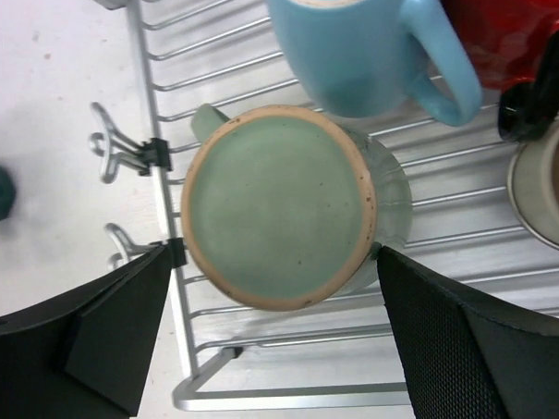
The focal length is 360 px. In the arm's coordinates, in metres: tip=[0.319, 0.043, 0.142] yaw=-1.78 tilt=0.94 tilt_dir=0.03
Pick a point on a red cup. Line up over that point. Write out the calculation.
Red cup: pixel (506, 17)
Going straight down, the gripper lands at: (271, 246)
Error right in the picture ≈ 0.090 m
Error up in the picture ≈ 0.090 m
Picture right, in the arm's axes = (cos(yaw), sin(yaw)) = (cos(-1.78), sin(-1.78)) = (-0.208, -0.978)
Picture up, in the arm's axes = (-sin(yaw), cos(yaw)) = (0.978, -0.208)
Move = error right * picture right + error up * picture up = 0.090 * (-0.208, -0.978) + 0.090 * (0.978, -0.208) = (0.069, -0.107) m
Target = tip + move = (0.319, 0.043) + (0.069, -0.107) = (0.388, -0.064) m
Length of the move = sqrt(0.069^2 + (-0.107)^2) = 0.127 m
Lined up before the move (within 0.02 m)? 0.127 >= 0.02, so no
